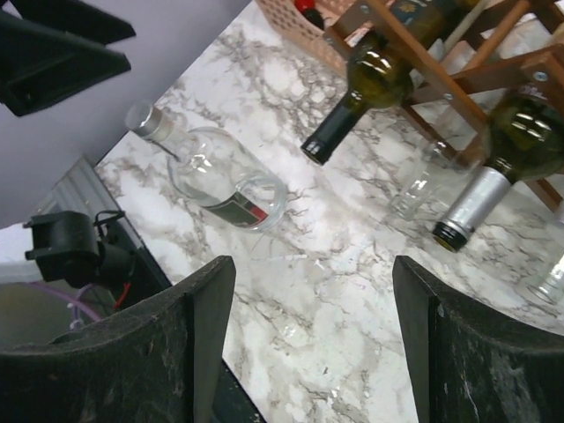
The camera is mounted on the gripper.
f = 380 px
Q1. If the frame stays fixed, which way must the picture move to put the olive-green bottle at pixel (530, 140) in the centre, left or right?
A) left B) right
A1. A

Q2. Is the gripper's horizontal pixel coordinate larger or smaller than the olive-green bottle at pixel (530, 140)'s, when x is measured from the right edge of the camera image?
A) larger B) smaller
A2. A

